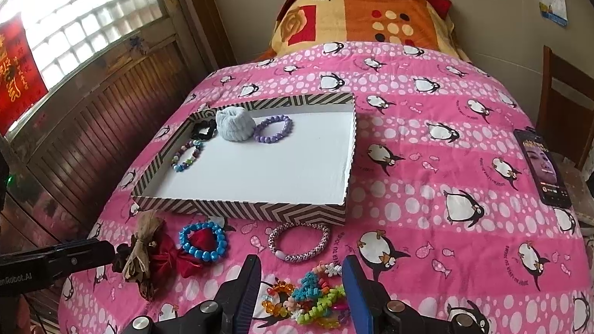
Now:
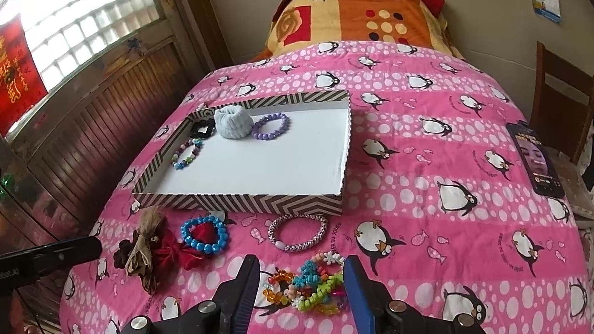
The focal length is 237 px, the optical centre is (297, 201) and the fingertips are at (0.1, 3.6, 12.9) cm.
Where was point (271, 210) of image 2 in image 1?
[271, 217]
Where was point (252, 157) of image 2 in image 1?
[254, 160]
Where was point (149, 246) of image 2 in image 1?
[147, 251]
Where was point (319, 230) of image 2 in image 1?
[321, 240]
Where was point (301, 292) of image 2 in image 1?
[300, 304]
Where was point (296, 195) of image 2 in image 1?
[298, 204]
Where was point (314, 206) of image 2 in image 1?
[316, 215]
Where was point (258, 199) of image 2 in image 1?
[259, 207]
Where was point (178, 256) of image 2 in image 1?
[176, 263]
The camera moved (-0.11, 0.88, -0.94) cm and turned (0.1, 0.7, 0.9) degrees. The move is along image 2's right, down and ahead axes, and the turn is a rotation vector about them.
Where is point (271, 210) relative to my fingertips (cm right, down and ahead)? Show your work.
In image 1: (271, 217)
Lens distortion: small
Without the rotation = (271, 217) rotated by (-0.1, -0.7, -0.9) degrees = (268, 218)
Disparity in y = 218 - 210 = 8 px, too small to triangulate
Estimated depth ≈ 26.1 cm
Right of the camera = (x - centre x) × depth / focal length = (271 - 297) × 26.1 / 237 = -2.9 cm
Down from the camera = (y - centre y) × depth / focal length = (210 - 201) × 26.1 / 237 = 1.0 cm
From the fingertips = (right, down, depth) - fingertips = (-2.9, 1.0, 26.1) - (0.1, 3.6, 12.9) = (-3.0, -2.6, 13.2) cm
Would the fingertips close on that exact spot? no
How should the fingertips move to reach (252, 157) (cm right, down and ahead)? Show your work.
In image 1: (254, 160)
Lens distortion: small
Without the rotation = (254, 160) rotated by (-0.1, -0.7, -0.9) degrees = (250, 161)
Disparity in y = 161 - 157 = 4 px, too small to triangulate
Estimated depth ≈ 34.7 cm
Right of the camera ≈ -6.8 cm
Down from the camera ≈ -6.7 cm
From the fingertips = (right, down, depth) - fingertips = (-6.8, -6.7, 34.7) - (0.1, 3.6, 12.9) = (-6.9, -10.3, 21.8) cm
Would the fingertips close on that exact spot? no
